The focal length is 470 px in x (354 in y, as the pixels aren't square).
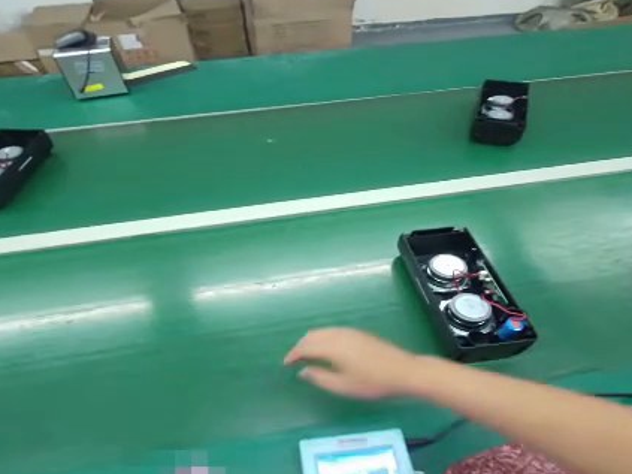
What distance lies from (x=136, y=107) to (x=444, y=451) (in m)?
1.105

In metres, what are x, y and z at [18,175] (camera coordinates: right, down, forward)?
(-0.538, -0.149, 0.837)

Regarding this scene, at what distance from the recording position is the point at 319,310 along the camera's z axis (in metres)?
0.676

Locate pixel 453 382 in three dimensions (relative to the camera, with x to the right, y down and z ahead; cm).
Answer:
(11.6, 16.2, 42.0)

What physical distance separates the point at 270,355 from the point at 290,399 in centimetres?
7.2

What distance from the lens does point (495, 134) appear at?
925 millimetres

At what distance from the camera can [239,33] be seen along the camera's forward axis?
2835 millimetres

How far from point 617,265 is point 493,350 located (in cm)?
30.4

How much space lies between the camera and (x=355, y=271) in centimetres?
72.5

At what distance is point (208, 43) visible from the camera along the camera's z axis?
2.969 m

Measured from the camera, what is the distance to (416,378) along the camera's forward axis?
0.431 meters

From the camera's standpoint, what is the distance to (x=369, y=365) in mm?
445

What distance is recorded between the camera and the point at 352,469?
1.556ft

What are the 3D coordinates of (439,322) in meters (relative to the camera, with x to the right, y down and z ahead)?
(0.152, 0.138, 0.603)

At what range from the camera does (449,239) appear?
0.684m
